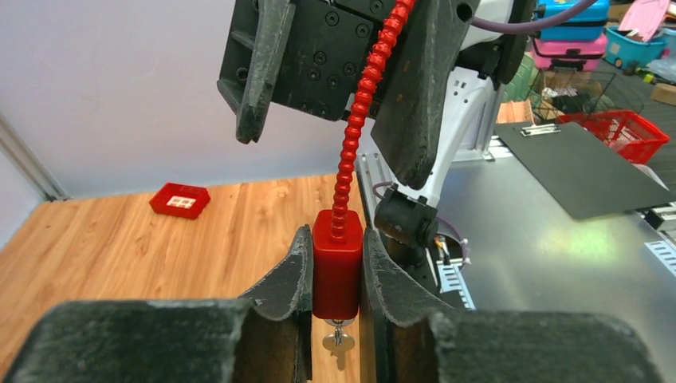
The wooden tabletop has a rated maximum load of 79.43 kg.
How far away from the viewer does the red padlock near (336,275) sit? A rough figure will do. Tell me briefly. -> Seen from the camera, the red padlock near (336,275) lies at a depth of 0.12 m.
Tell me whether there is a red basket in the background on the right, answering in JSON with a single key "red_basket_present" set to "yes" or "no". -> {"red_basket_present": "yes"}
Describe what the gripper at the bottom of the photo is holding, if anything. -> The gripper is holding a red, boxy padlock-like object with a beaded red strand rising from its top.
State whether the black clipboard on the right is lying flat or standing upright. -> The black clipboard is lying flat.
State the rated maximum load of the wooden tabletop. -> The wooden tabletop has a rated maximum load of 79.43 kg.
